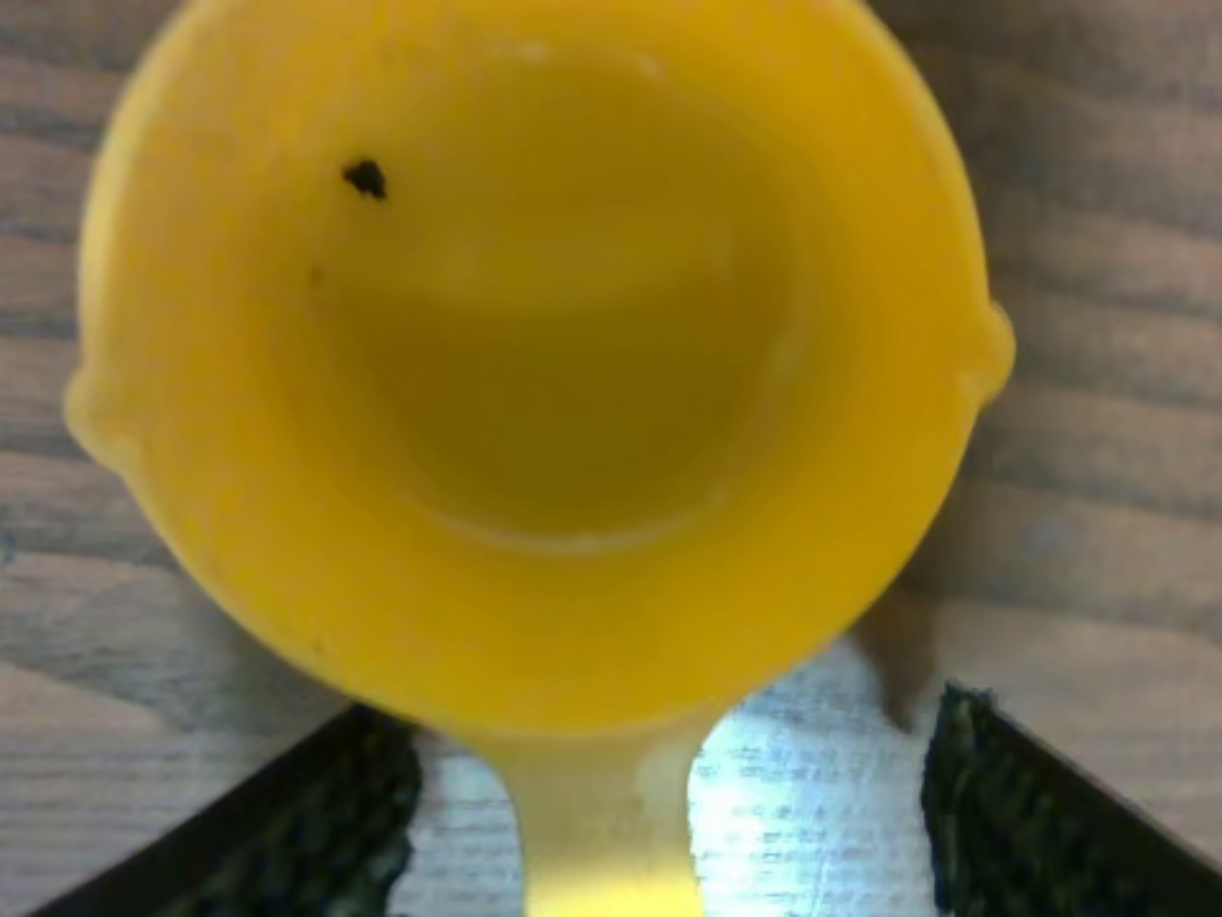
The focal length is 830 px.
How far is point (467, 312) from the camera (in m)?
0.09
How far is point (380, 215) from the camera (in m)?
0.08
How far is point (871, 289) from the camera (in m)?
0.08
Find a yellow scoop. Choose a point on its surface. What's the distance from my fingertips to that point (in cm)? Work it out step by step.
Where the fingertips would meet: at (664, 752), depth ≈ 9.5 cm
Yellow scoop: at (551, 340), depth ≈ 8.8 cm
Ahead = object depth - fingertip depth = 8.8 - 9.5 = -0.7 cm
Right of the fingertips ≈ -1.2 cm
Down from the fingertips ≈ -4.6 cm
Total distance = sqrt(ahead^2 + right^2 + down^2) = sqrt((-0.7)^2 + (-1.2)^2 + (-4.6)^2) = 4.8 cm
